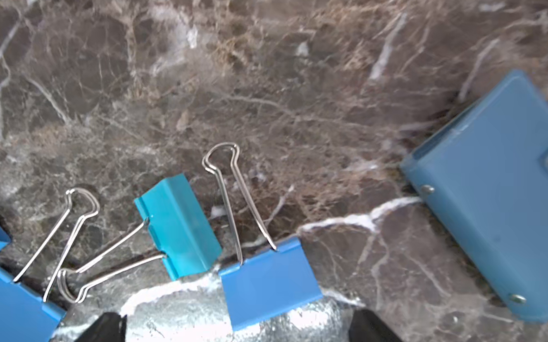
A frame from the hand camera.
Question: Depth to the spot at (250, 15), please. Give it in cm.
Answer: 16.8 centimetres.

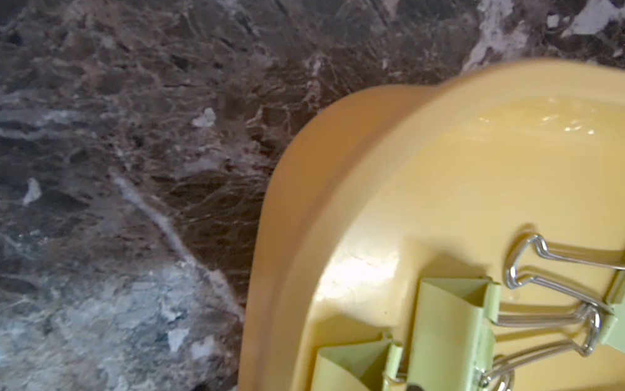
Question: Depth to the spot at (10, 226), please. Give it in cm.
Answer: 11.3 centimetres.

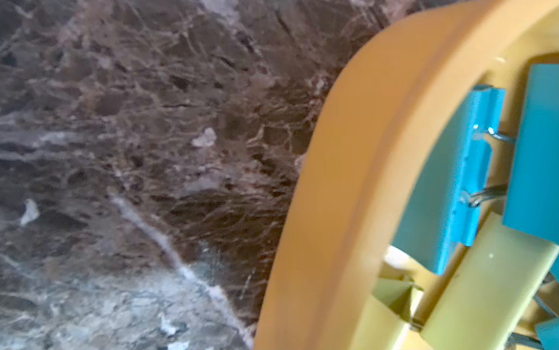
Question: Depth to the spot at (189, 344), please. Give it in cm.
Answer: 13.7 centimetres.

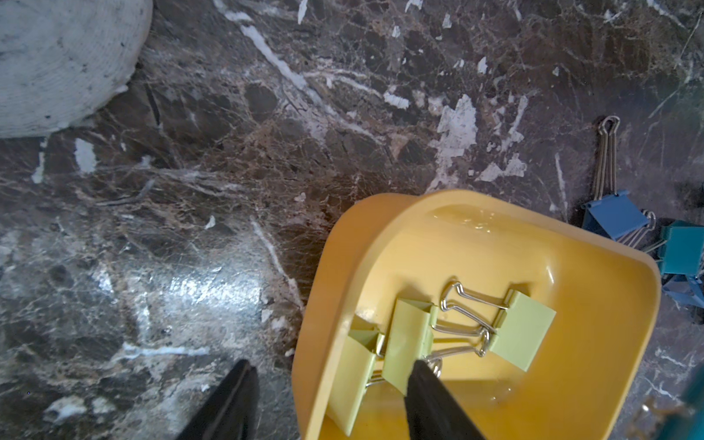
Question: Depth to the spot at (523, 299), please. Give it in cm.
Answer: 24.2 centimetres.

